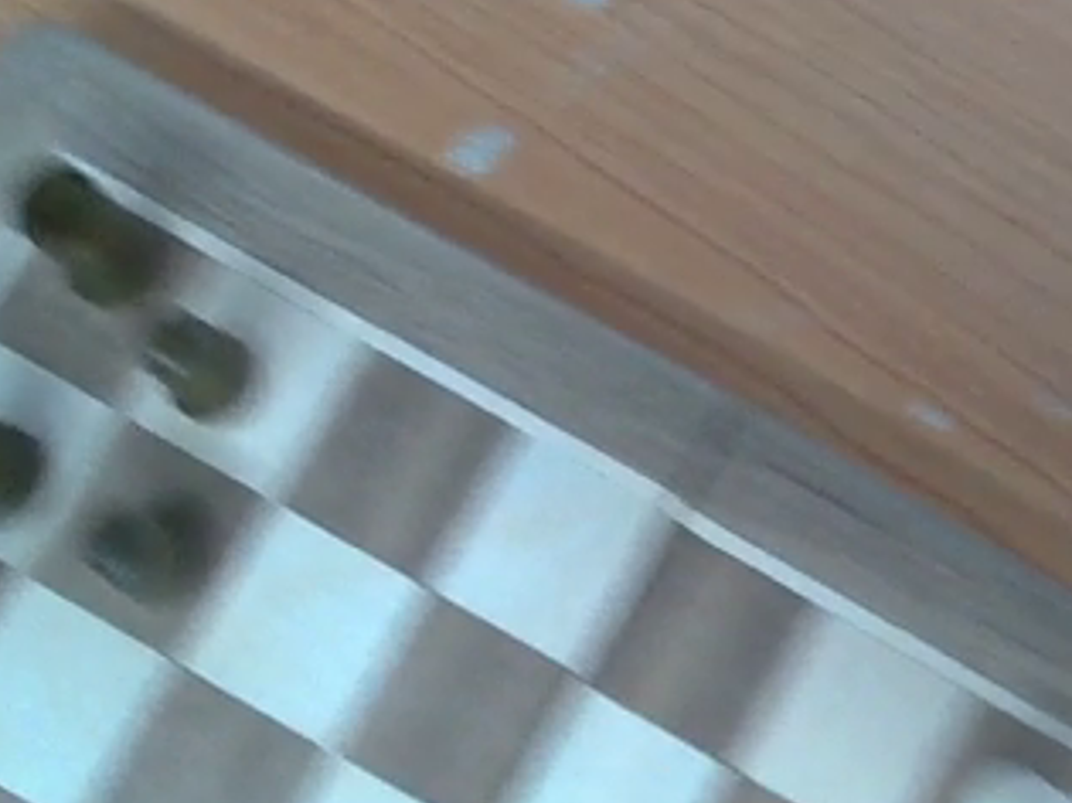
How wide does the hand have to open to take the dark pawn at pixel (114, 256)? Use a full sentence.
Answer: The width across the dark pawn at pixel (114, 256) works out to 1.4 cm.
If you stretched a string from the dark pawn at pixel (114, 256) straight to the checkered wooden board at pixel (474, 678), how long would it be? Use a full sentence.
Answer: The Euclidean distance from the dark pawn at pixel (114, 256) to the checkered wooden board at pixel (474, 678) measures 8.8 cm.
What's the z-distance of the checkered wooden board at pixel (474, 678) from the camera? Use a full sentence.
Answer: The estimated depth of the checkered wooden board at pixel (474, 678) from the camera is 21.9 cm.
